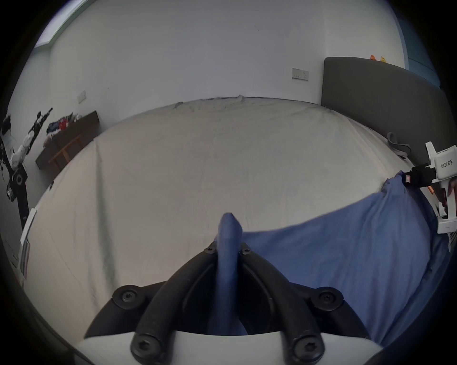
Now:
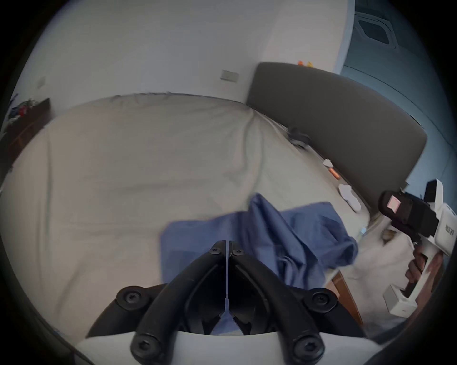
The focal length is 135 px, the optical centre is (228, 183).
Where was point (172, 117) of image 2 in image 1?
[282, 123]
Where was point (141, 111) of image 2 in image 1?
[229, 115]
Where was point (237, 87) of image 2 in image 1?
[309, 86]
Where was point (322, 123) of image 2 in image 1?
[411, 128]
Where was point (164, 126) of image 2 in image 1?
[286, 135]
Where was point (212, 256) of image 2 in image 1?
on the gripper
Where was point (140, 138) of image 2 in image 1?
[270, 154]
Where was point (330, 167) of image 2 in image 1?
out of view
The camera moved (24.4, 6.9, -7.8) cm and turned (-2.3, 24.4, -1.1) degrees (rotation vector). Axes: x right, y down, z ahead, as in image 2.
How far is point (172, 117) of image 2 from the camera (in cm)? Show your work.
Match in image 1: (282, 123)
Lens distortion: too large to triangulate
Depth by eye ≈ 51.0 cm
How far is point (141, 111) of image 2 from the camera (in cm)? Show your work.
Match in image 1: (229, 115)
Lens distortion: too large to triangulate
Depth by eye ≈ 52.3 cm
